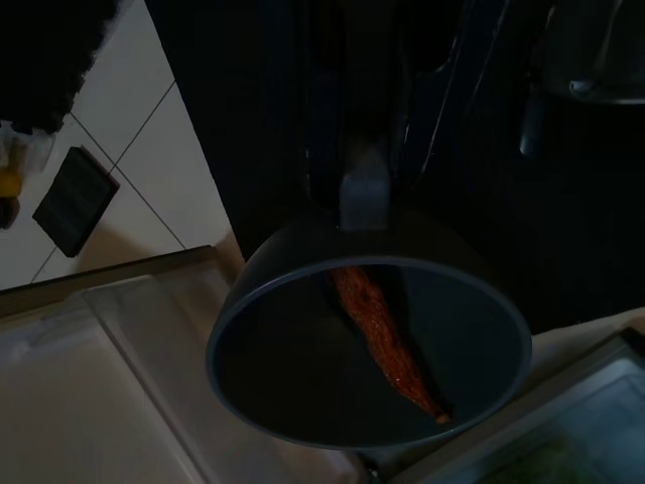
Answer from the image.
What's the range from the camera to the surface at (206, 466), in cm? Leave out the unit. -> 45.9
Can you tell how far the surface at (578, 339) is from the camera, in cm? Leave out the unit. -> 63.9
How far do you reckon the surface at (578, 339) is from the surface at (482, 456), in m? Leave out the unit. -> 0.243
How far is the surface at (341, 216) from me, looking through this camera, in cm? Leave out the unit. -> 9.5
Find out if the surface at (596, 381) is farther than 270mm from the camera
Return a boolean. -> true
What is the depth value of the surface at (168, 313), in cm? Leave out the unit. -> 52.3
